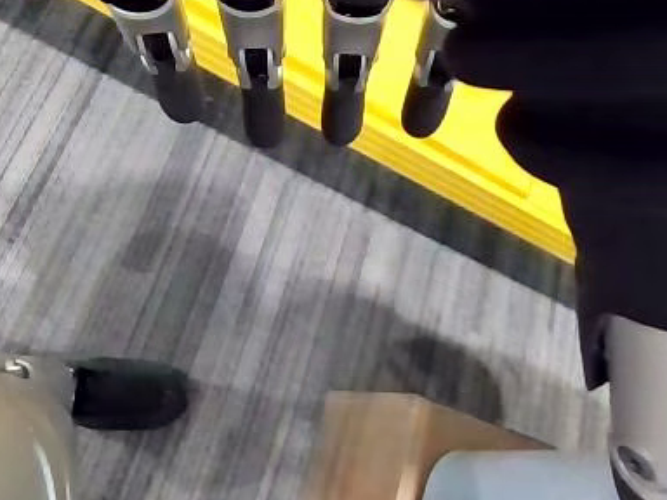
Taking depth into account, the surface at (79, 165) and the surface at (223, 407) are 28.6 centimeters apart.
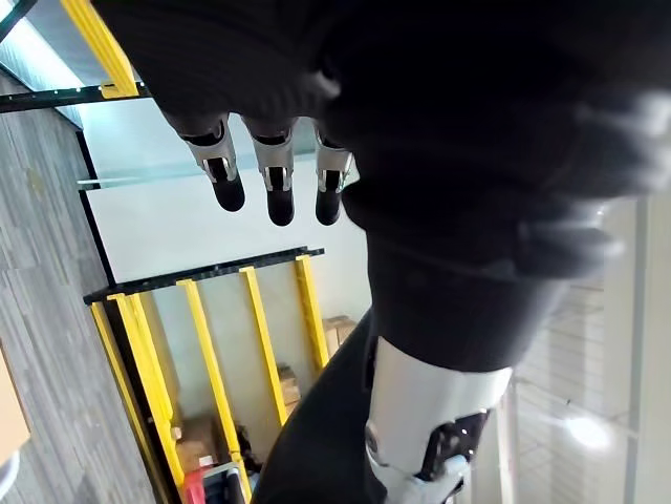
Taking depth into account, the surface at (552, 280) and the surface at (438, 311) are 2.6 centimeters apart.
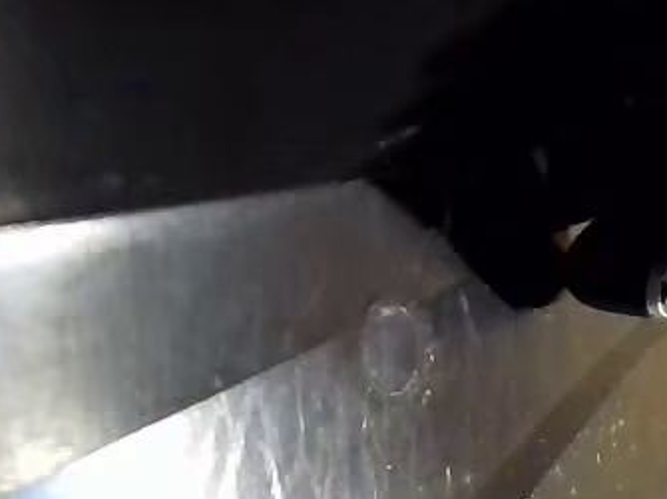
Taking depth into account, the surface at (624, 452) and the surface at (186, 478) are 8.1 centimeters apart.
